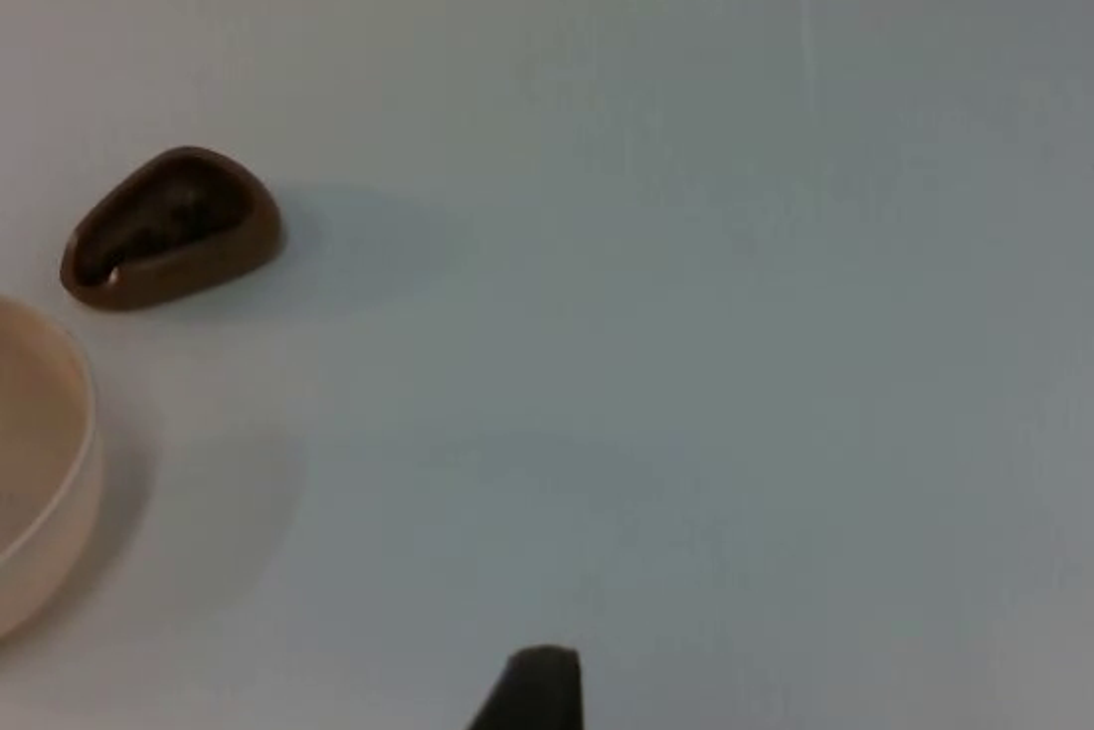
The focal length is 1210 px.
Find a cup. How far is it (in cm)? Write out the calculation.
Position in the image: (36, 466)
Edges: (51, 321), (51, 595)
Apparent size = 595 − 321 = 274 px
Actual size ≈ 10.0 cm
Depth = focal length × actual size / apparent size = 1210 × 10.0 / 274 = 44.2 cm
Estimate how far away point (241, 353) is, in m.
0.513
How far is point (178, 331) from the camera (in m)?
0.521
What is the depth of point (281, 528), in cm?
45.4
